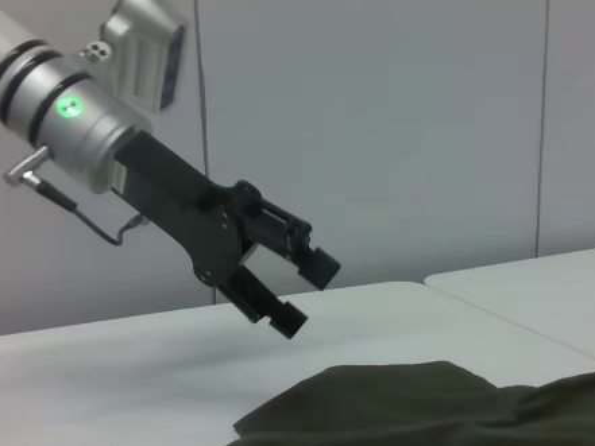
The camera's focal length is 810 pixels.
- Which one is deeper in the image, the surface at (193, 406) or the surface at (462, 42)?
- The surface at (462, 42).
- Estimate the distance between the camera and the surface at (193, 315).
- About 79.0 cm.
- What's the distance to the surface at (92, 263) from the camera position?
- About 82.1 cm.
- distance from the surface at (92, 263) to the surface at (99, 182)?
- About 32.1 cm.
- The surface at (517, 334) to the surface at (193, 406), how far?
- About 29.4 cm.
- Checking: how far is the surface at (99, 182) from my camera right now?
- About 51.7 cm.
